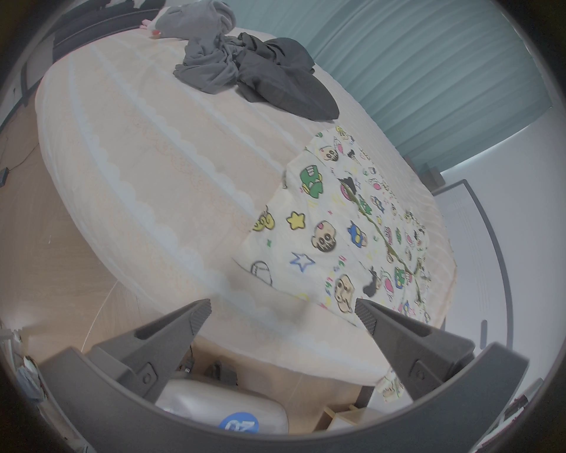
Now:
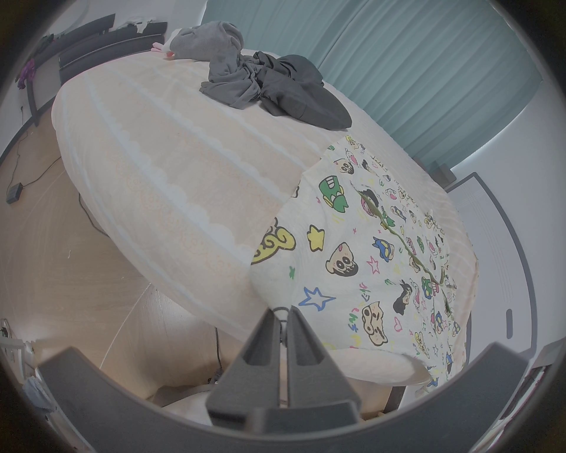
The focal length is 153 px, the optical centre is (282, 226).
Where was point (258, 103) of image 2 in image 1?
[235, 88]
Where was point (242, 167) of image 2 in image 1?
[197, 161]
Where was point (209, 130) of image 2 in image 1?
[170, 120]
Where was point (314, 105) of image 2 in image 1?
[296, 92]
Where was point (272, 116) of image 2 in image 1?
[247, 103]
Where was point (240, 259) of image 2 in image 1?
[183, 262]
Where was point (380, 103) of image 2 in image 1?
[377, 97]
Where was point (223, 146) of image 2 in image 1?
[182, 137]
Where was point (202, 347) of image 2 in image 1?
hidden
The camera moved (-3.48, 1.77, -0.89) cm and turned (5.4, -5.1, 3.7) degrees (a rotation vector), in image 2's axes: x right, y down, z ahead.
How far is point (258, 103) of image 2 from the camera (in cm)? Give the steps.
Match in image 1: (235, 88)
Lens distortion: too large to triangulate
Depth by eye ≈ 25.7 cm
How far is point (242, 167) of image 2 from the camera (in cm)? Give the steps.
Match in image 1: (197, 161)
Lens distortion: too large to triangulate
Depth by eye ≈ 16.3 cm
